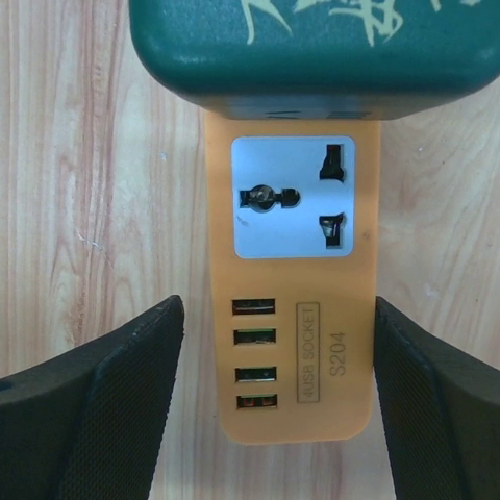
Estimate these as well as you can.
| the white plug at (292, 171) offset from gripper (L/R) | right 0.006 m |
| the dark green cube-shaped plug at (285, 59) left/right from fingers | right 0.005 m |
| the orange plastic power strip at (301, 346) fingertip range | 0.023 m |
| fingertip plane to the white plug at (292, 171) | 0.007 m |
